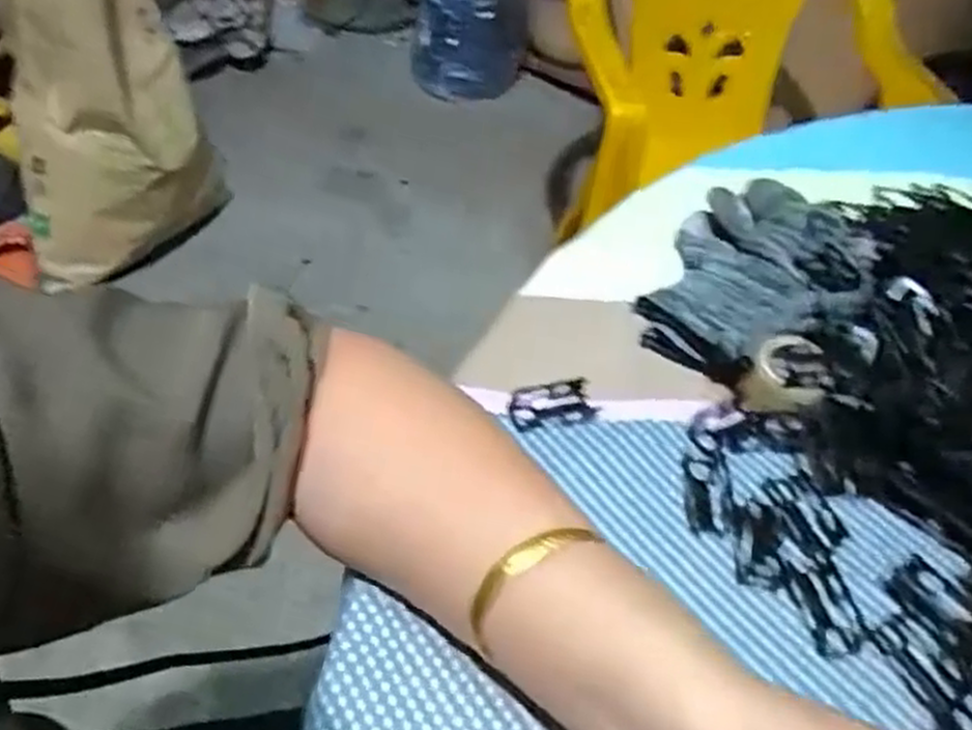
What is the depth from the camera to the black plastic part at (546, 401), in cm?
38.7
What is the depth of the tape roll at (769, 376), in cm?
39.0
